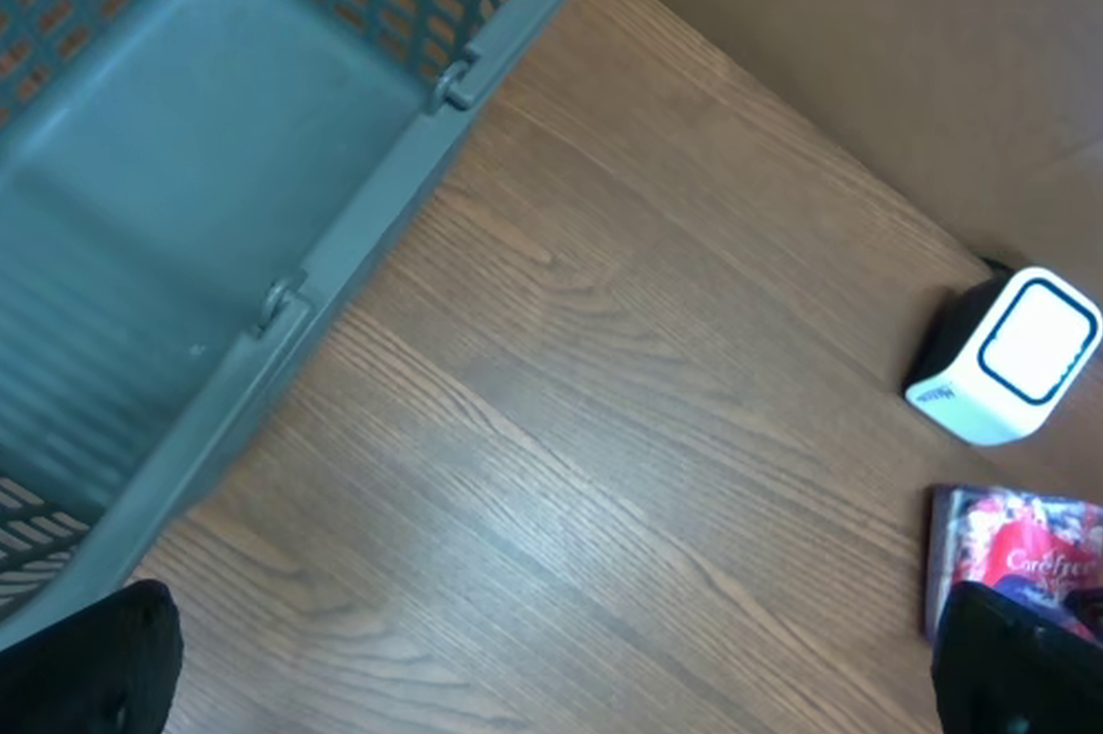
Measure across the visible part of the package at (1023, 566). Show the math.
Real size ≈ 13.2 cm
Edges: (928, 560), (1096, 571)
Size in the image = sqrt((1096 - 928)^2 + (571 - 560)^2) = 168 px
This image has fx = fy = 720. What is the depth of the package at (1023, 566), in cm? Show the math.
Distance from the camera = focal length * real size / size in the image = 720 * 13.2 / 168 = 56.6 cm
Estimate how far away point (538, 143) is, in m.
0.571
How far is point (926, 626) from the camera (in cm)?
8.6
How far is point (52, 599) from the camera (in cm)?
20.0
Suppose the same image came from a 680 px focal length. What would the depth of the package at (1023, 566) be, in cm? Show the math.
Distance from the camera = focal length * real size / size in the image = 680 * 13.2 / 168 = 53.4 cm
